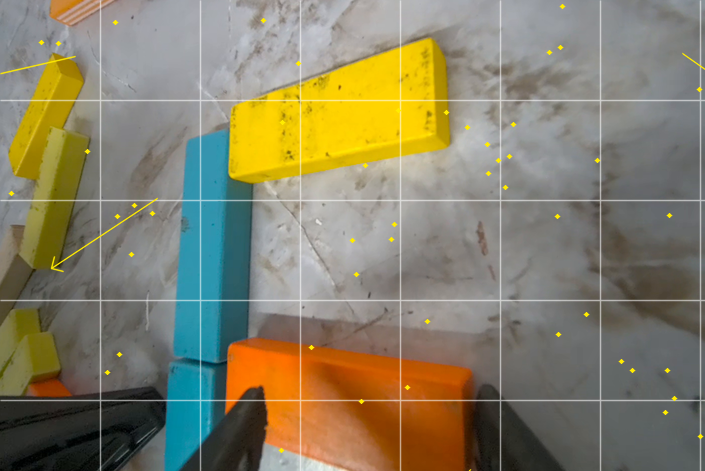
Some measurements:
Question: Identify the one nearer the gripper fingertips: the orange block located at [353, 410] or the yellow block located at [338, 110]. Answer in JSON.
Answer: {"estimate": "orange block"}

